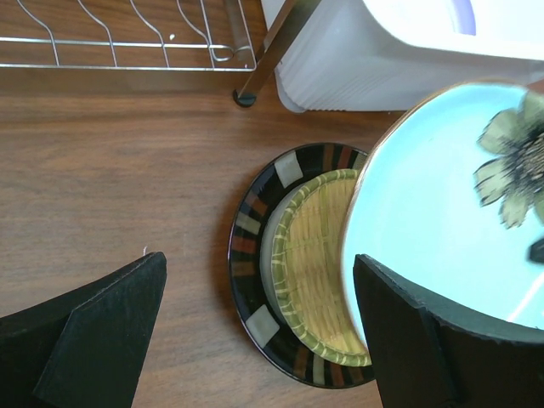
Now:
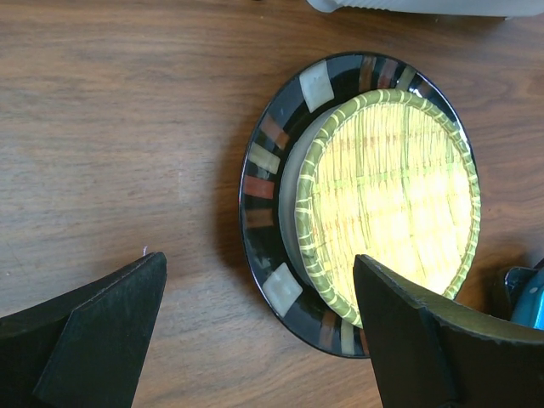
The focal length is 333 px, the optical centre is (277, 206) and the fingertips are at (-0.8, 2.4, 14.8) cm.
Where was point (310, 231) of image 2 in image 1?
[284, 278]
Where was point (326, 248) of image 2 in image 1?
[298, 293]
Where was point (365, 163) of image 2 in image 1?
[329, 226]
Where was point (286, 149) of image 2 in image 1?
[265, 216]
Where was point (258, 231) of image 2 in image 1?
[243, 278]
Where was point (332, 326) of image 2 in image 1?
[305, 359]
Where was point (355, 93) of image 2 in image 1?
[319, 173]
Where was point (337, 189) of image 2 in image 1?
[306, 246]
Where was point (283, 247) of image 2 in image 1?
[263, 292]
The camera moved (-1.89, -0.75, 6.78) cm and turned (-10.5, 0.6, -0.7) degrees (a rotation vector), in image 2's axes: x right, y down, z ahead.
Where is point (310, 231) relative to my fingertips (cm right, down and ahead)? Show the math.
Same point in image 1: (284, 278)
Lens distortion: small
With the camera's turn undone = (284, 278) rotated by (10.5, -0.6, 0.7) degrees = (280, 216)
Parallax in x = 280 - 310 = -30 px
Pixels from centre = 280 - 277 = 3 px
Depth = (focal length * move right - pixels from centre * move ahead) / parallax = (333 * (-1.89) - 3 * 6.78) / (-30) = (-629.37 - 20.34) / (-30) = -649.71 / (-30) = 21.7 cm
Right of the camera = (x - centre x) * depth / focal length = (310 - 277) * 21.7 / 333 = 2.2 cm
Down from the camera = (y - centre y) * depth / focal length = (231 - 206) * 21.7 / 333 = 1.6 cm
From the fingertips = (right, down, depth) - fingertips = (2.2, 1.6, 21.7) - (-0.8, 2.4, 14.8) = (3.0, -0.8, 6.9) cm
Is that point where the fingertips would close? no
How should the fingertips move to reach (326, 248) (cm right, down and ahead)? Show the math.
Same point in image 1: (298, 293)
Lens distortion: small
With the camera's turn undone = (298, 293) rotated by (10.5, -0.6, 0.7) degrees = (293, 230)
Parallax in x = 293 - 326 = -33 px
Pixels from centre = 293 - 277 = 16 px
Depth = (focal length * move right - pixels from centre * move ahead) / parallax = (333 * (-1.89) - 16 * 6.78) / (-33) = (-629.37 - 108.48) / (-33) = -737.85 / (-33) = 22.4 cm
Right of the camera = (x - centre x) * depth / focal length = (326 - 277) * 22.4 / 333 = 3.3 cm
Down from the camera = (y - centre y) * depth / focal length = (248 - 206) * 22.4 / 333 = 2.8 cm
From the fingertips = (right, down, depth) - fingertips = (3.3, 2.8, 22.4) - (-0.8, 2.4, 14.8) = (4.1, 0.4, 7.6) cm
Is that point where the fingertips would close? no
